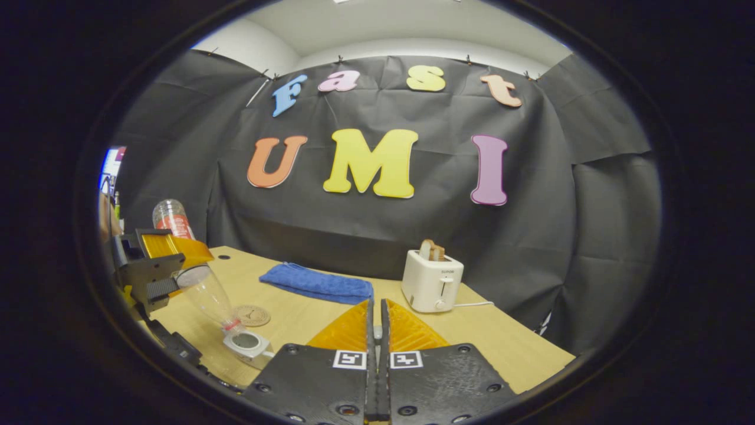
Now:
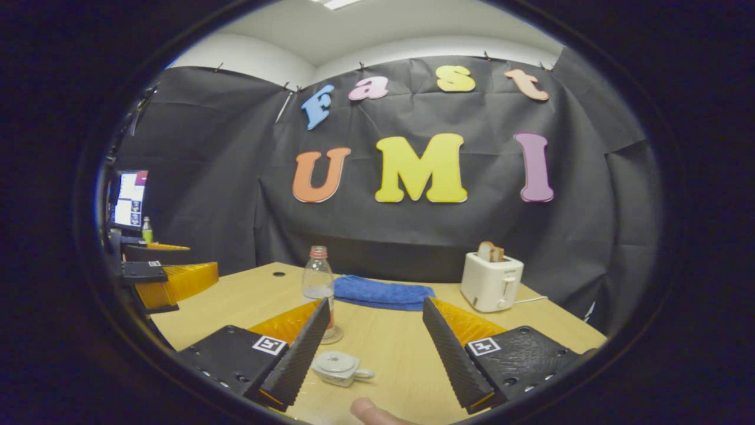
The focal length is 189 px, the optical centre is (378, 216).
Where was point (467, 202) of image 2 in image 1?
[413, 199]
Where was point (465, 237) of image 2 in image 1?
[408, 234]
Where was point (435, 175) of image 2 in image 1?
[384, 169]
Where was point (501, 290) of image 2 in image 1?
[438, 290]
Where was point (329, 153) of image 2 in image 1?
[287, 141]
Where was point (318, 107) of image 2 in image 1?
[288, 95]
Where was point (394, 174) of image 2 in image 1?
[344, 165]
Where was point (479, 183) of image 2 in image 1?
[428, 181]
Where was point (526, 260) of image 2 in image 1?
[470, 263]
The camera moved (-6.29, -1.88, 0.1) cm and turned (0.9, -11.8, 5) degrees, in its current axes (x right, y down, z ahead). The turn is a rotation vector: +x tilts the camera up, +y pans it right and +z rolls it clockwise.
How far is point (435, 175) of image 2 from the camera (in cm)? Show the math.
Same point in image 1: (384, 169)
Lens distortion: too large to triangulate
Depth ≈ 61.9 cm
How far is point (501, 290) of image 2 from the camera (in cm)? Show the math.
Same point in image 1: (438, 290)
Lens distortion: too large to triangulate
Depth ≈ 35.6 cm
